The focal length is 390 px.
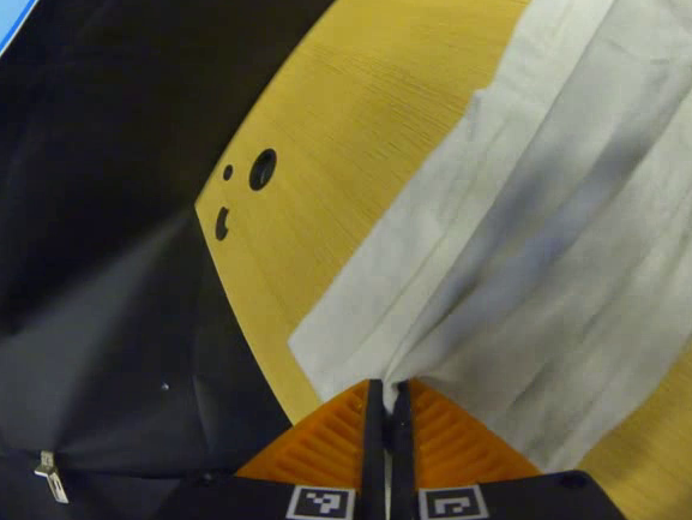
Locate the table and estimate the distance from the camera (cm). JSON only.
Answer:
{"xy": [367, 89], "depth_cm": 34.5}

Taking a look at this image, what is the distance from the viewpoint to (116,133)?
39.2 centimetres

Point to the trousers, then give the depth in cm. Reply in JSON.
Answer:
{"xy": [619, 172], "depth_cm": 15.6}

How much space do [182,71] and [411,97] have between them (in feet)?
0.98

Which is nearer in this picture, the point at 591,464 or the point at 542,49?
the point at 591,464

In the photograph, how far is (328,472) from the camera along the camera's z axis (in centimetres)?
8.6

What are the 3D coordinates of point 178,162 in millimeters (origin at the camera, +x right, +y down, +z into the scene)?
(-244, -149, 496)

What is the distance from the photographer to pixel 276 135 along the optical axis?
1.463ft

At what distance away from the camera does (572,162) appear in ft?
0.57

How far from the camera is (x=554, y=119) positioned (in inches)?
7.44

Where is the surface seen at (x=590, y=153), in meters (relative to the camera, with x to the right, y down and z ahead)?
(0.132, -0.063, 0.169)

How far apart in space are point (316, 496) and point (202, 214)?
0.54 meters

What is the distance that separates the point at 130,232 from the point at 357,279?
15.91 inches

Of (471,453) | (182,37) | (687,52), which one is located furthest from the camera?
(182,37)

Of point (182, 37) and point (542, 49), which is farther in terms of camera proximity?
point (182, 37)

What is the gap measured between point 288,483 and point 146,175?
510 millimetres

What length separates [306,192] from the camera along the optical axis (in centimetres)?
37.0

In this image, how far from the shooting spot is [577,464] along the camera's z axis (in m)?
0.15

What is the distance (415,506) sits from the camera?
0.229ft
